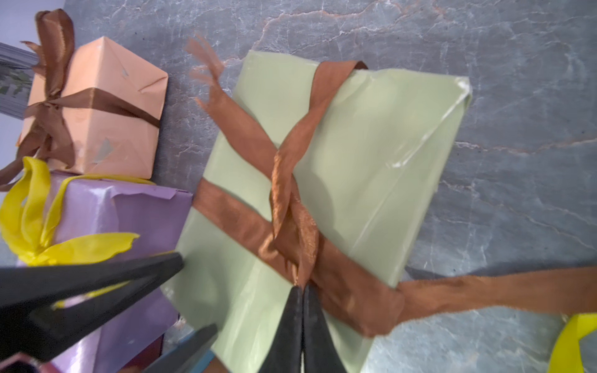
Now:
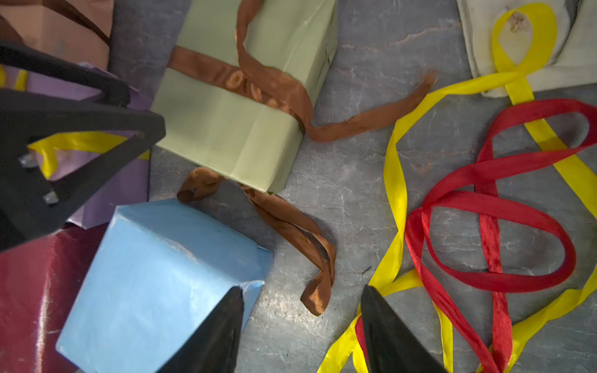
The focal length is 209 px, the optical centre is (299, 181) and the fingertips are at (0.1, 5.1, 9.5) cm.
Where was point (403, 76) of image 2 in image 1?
[591, 211]
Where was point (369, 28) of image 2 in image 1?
[511, 115]
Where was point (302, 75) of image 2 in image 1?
[385, 266]
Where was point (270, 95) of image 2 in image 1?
[319, 287]
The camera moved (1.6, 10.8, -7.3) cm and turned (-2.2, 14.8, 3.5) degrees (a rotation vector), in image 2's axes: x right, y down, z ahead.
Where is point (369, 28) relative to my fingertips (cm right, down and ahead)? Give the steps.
In image 1: (511, 115)
Lens distortion: small, but non-square pixels can throw off triangulation
Depth by eye: about 23.6 cm
Right of the camera: about 7.9 cm
Down from the camera: about -16.1 cm
Offset = (right, down, depth) - fingertips = (7.9, -16.1, 23.6) - (0.1, 5.1, 9.5) = (7.8, -21.2, 14.1) cm
Would the fingertips close on that exact spot? no
